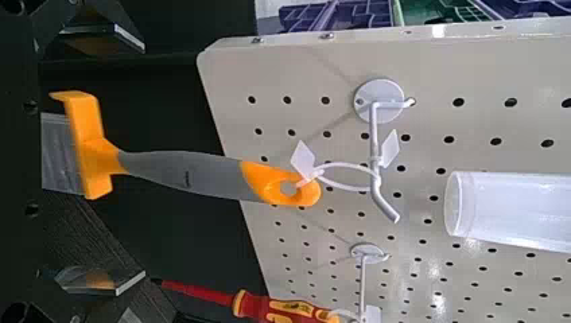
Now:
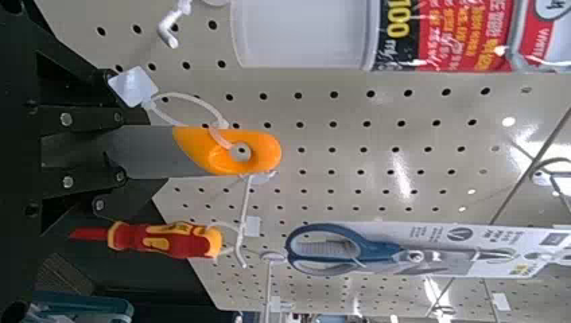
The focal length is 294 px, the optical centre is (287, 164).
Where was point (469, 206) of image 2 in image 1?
out of view
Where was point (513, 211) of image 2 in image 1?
out of view
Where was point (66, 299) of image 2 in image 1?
out of view
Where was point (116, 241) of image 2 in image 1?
[240, 310]
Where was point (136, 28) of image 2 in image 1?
[291, 129]
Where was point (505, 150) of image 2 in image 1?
out of view
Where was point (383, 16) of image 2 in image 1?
out of view
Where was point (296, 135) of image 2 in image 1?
[422, 228]
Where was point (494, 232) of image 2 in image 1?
out of view
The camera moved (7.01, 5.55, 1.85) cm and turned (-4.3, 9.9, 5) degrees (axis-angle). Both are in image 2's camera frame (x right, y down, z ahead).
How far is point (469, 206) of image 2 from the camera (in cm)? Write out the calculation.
In image 1: out of view, so can't triangulate
Depth by eye: about 31.5 cm
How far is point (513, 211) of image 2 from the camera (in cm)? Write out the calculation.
In image 1: out of view, so can't triangulate
Depth by eye: about 31.7 cm
